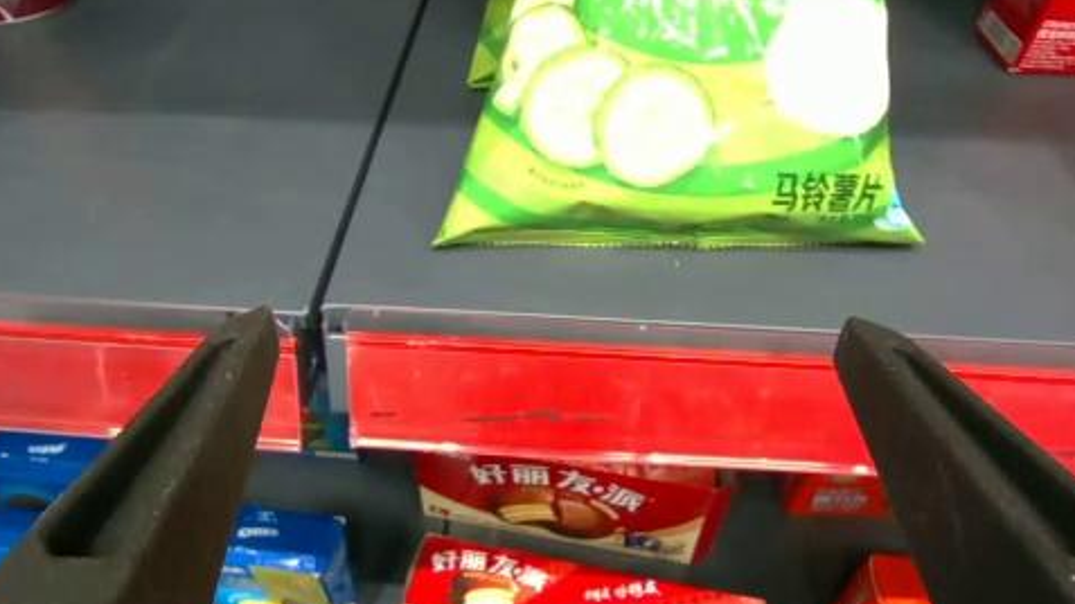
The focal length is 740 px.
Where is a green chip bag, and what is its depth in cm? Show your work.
Location: (681, 129)
Endpoints: (490, 100), (889, 100)
Span in the image = 889 - 490 = 399 px
Real span ≈ 13.3 cm
Distance = focal length · real span / span in the image = 740 · 13.3 / 399 = 24.7 cm
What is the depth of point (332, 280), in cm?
26.4
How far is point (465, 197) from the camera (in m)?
0.262
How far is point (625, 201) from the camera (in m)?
0.252
